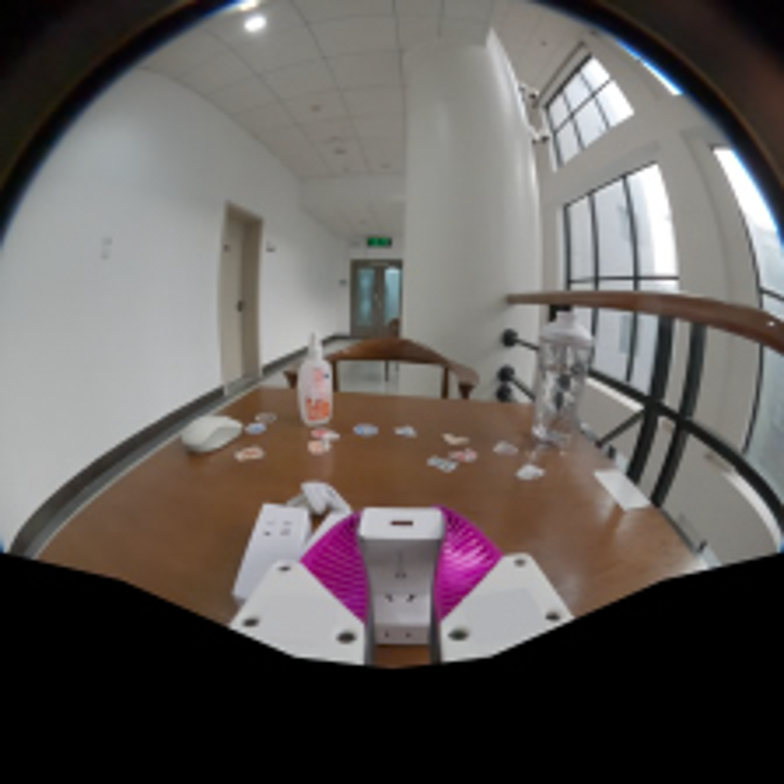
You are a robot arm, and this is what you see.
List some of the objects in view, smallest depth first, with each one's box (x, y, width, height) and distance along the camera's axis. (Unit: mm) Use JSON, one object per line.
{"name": "white paper card", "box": [595, 469, 56, 42], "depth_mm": 326}
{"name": "white computer mouse", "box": [182, 416, 60, 36], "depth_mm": 372}
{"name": "clear plastic bottle", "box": [532, 312, 63, 136], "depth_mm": 386}
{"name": "white spray bottle", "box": [298, 332, 34, 95], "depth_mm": 465}
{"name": "wooden chair", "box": [284, 336, 196, 63], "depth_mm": 1170}

